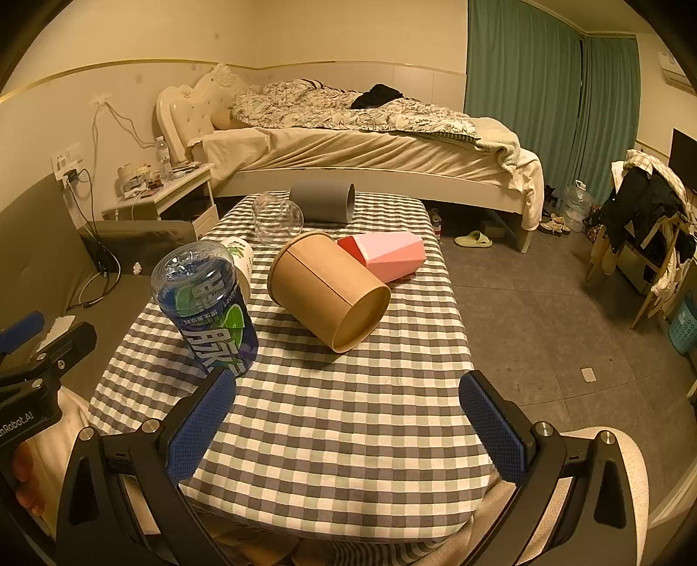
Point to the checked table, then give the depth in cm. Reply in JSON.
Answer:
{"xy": [331, 413], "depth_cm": 20.0}

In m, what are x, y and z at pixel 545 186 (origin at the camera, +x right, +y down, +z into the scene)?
(2.282, -1.221, 2.306)

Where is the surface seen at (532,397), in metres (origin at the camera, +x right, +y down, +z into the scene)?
(0.620, 0.356, 0.699)

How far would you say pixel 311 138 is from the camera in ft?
3.694

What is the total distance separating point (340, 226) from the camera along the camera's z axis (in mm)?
439

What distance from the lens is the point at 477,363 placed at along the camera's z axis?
2.714ft

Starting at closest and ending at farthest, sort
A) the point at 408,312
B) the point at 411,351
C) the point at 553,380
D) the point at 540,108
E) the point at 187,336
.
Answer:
1. the point at 187,336
2. the point at 411,351
3. the point at 408,312
4. the point at 553,380
5. the point at 540,108

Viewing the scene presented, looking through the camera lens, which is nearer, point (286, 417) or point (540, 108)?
point (286, 417)

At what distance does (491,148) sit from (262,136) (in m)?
1.128

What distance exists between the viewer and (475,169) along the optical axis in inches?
44.73

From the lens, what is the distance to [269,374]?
22.7 cm

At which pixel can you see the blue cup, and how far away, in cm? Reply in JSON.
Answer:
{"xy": [204, 304], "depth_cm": 16.9}

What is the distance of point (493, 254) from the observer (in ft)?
4.478

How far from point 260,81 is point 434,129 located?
214.3 cm

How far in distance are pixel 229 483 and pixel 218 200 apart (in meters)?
1.587

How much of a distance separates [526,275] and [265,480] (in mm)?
1497

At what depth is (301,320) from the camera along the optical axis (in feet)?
0.780

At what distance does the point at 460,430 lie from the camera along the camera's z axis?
185 millimetres

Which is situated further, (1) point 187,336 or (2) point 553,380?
(2) point 553,380
